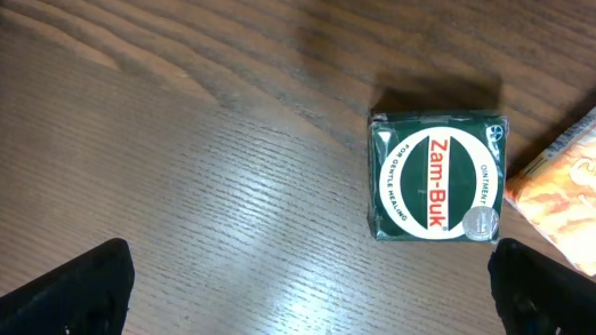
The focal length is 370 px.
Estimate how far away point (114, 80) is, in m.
0.210
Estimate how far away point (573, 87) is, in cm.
18.5
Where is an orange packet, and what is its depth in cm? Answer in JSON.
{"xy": [590, 191], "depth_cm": 16.6}
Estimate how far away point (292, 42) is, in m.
0.195
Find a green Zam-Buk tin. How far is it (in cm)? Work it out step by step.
Location: (435, 151)
Opposite edges: (370, 176), (504, 176)
Apparent size = 504 − 370 = 134 px
Real size ≈ 6.2 cm
Depth = focal length × real size ÷ apparent size = 370 × 6.2 ÷ 134 = 17.1 cm
